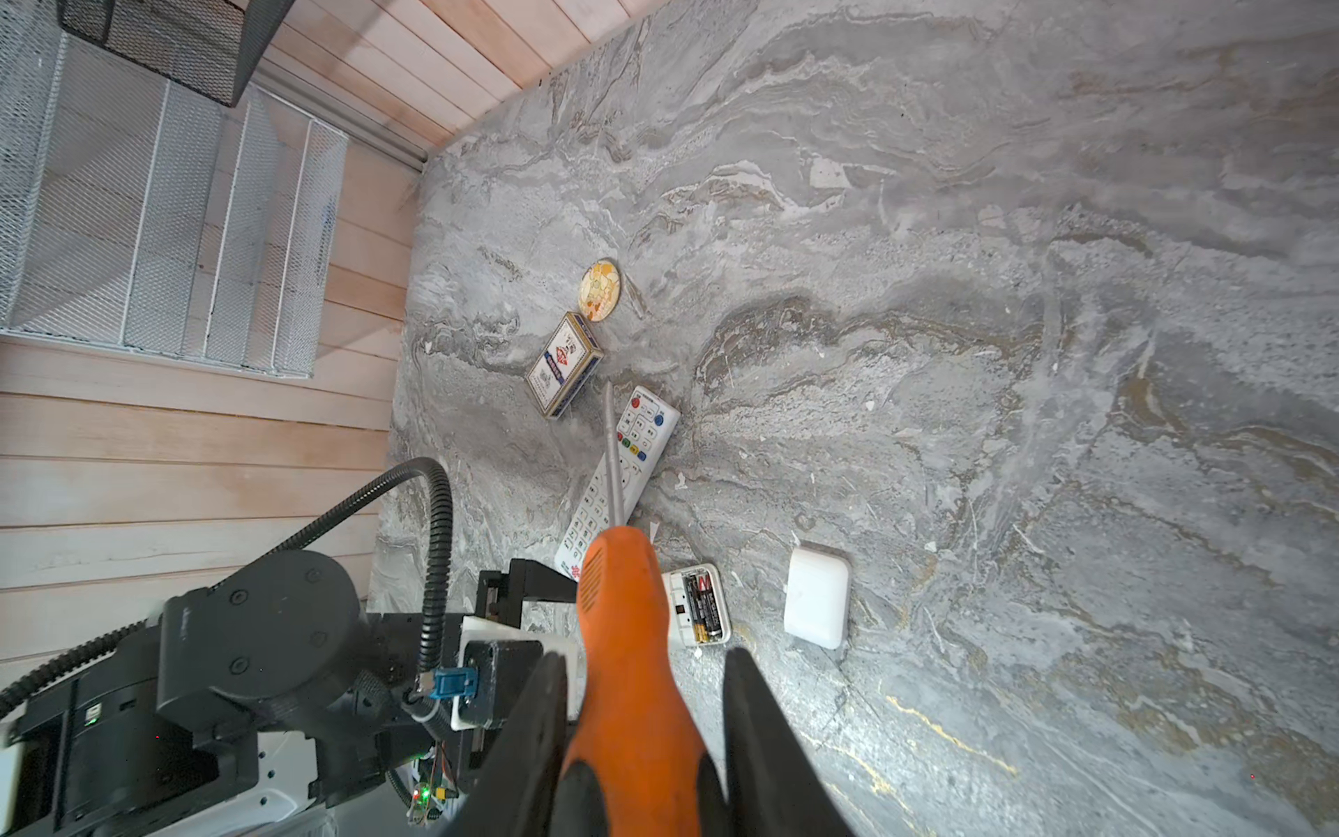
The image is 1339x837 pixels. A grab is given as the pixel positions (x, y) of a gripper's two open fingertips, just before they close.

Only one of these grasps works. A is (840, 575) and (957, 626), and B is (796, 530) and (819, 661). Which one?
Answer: B

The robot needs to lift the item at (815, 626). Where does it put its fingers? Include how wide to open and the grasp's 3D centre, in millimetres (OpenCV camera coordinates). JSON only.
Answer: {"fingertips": [[762, 578], [888, 627]], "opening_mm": 83, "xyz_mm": [120, 117, 308]}

